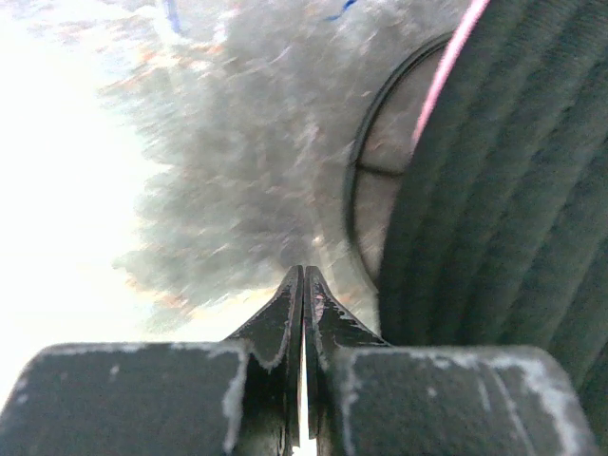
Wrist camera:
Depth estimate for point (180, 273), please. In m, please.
About 0.134m
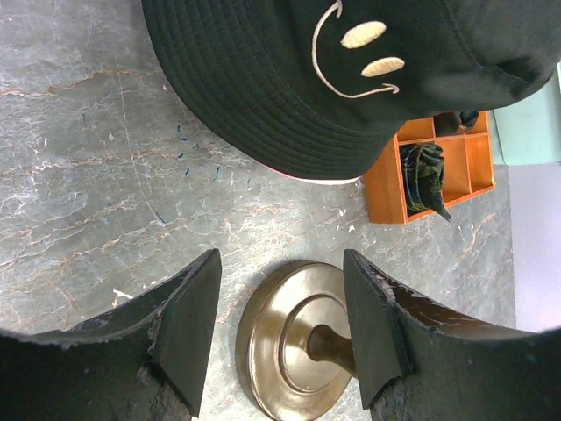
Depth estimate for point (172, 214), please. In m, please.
About 0.269m
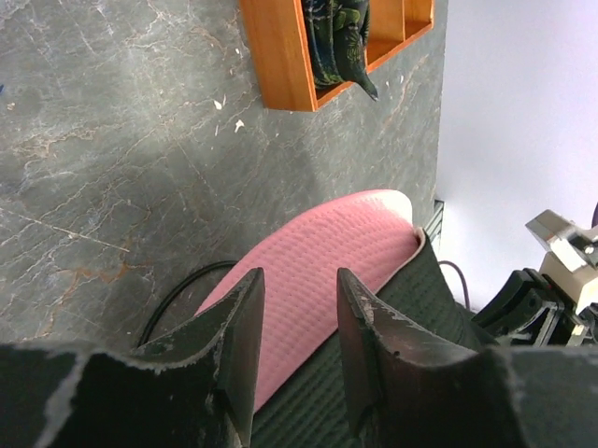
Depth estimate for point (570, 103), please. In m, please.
About 0.591m
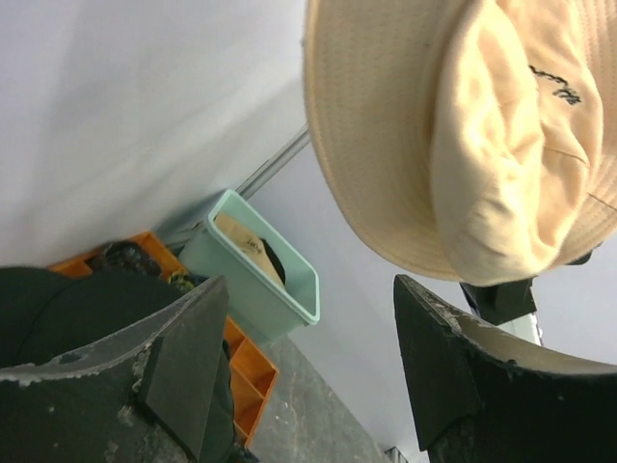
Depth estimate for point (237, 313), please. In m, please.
About 0.710m
